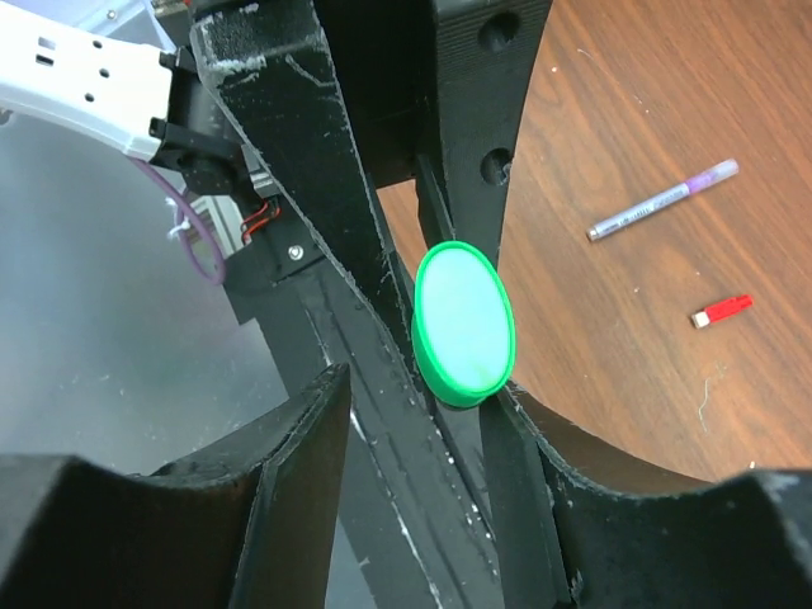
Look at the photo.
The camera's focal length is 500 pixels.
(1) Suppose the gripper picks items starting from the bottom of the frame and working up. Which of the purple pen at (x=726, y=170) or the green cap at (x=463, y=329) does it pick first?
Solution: the green cap
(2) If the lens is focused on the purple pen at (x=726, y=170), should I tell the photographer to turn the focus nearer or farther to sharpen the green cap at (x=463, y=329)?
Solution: nearer
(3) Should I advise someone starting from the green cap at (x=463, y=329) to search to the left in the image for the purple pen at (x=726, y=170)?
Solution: no
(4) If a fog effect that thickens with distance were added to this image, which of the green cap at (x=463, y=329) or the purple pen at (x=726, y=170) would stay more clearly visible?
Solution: the green cap
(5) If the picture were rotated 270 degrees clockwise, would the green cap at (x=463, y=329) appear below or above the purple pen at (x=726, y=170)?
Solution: below
